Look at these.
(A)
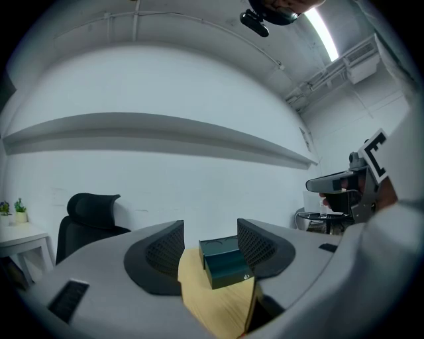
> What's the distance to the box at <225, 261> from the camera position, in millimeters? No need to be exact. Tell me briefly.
Maybe 350 millimetres.
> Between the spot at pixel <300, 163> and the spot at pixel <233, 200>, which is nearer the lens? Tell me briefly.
Closer: the spot at pixel <233, 200>
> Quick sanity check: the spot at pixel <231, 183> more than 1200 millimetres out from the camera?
No
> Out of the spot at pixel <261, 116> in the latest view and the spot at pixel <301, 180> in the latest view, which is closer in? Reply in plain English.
The spot at pixel <261, 116> in the latest view, I think.
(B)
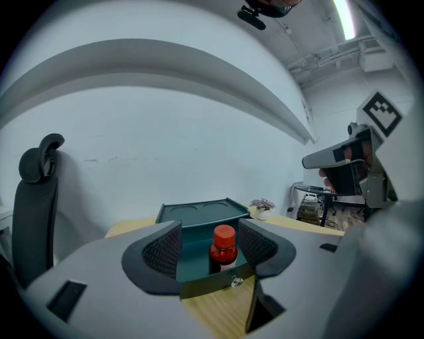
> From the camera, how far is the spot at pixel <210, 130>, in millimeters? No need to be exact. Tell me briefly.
The camera is 494 millimetres from the spot at pixel <210, 130>.
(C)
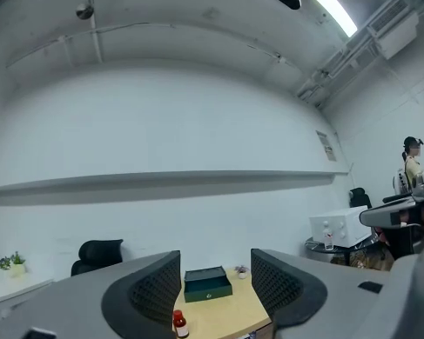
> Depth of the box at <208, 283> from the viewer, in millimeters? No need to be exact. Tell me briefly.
581 millimetres.
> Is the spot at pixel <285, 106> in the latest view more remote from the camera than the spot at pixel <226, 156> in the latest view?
Yes
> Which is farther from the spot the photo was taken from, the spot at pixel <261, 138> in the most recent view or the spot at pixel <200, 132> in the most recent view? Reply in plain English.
The spot at pixel <261, 138> in the most recent view, by depth.
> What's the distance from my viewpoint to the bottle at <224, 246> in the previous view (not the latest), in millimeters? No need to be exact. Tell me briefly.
Approximately 92 millimetres.
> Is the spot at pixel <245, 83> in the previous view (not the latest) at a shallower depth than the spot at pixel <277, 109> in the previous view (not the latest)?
Yes
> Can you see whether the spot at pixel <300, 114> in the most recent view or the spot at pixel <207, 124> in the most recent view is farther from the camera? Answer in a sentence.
The spot at pixel <300, 114> in the most recent view is the more distant one.
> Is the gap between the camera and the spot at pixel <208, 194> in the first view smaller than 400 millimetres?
No
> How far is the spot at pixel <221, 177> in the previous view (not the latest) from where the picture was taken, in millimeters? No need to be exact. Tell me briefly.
Maybe 523 millimetres.
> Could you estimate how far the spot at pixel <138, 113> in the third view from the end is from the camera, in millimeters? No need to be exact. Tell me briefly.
419 millimetres or so.
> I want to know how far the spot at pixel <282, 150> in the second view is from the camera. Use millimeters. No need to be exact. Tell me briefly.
Its depth is about 896 millimetres.
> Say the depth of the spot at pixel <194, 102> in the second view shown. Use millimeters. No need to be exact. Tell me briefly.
It's roughly 452 millimetres from the lens.
